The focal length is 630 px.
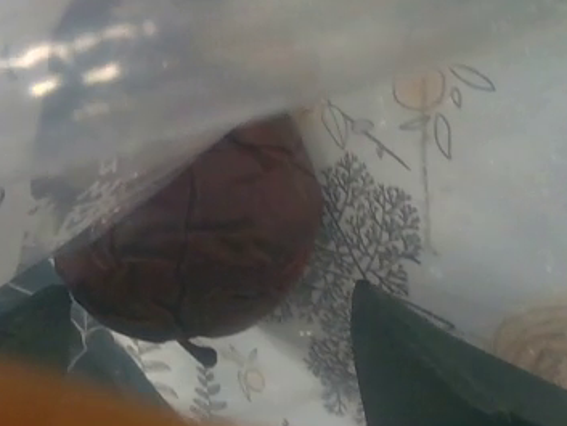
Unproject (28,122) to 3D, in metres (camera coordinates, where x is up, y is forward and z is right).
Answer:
(0.025, 0.169, -0.071)

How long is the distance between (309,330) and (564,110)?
0.289 ft

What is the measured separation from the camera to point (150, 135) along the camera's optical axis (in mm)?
176

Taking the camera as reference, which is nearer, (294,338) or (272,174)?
(272,174)

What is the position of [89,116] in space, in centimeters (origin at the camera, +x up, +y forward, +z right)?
(2.7, 17.3, -5.5)

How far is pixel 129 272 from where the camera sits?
147 mm

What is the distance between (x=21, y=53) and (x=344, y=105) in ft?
0.293

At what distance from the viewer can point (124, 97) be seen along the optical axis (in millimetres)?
175

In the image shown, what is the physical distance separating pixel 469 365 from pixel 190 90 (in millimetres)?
112

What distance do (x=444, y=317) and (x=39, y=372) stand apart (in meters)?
0.098

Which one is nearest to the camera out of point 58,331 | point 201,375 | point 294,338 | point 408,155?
point 58,331

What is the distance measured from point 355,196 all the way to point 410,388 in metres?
0.070

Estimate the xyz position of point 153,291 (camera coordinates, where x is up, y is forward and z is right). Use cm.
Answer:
(-1.9, 14.8, -3.1)

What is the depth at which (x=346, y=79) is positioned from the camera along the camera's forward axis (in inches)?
6.53

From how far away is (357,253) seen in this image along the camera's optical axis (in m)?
0.172

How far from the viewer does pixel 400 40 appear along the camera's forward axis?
0.157 m

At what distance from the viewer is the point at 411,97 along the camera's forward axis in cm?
15.8

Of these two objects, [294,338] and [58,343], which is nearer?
[58,343]

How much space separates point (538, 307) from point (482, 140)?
40mm

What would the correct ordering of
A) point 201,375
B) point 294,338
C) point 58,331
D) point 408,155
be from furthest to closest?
point 201,375, point 294,338, point 408,155, point 58,331

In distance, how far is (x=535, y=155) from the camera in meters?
0.145

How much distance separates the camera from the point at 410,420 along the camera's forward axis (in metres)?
0.109

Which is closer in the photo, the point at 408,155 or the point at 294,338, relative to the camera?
the point at 408,155
